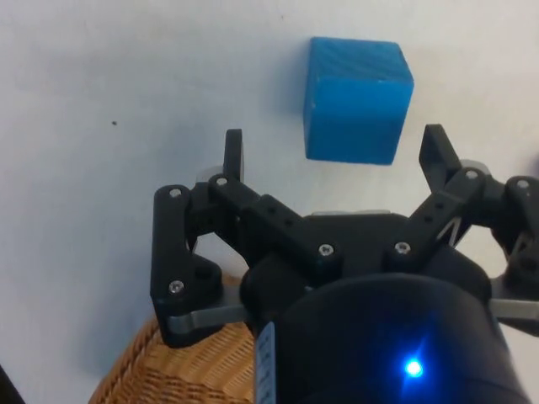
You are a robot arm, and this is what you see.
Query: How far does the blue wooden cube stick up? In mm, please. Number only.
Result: 55
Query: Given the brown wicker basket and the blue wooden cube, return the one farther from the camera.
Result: brown wicker basket
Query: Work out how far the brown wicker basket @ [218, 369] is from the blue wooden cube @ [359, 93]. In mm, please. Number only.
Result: 314
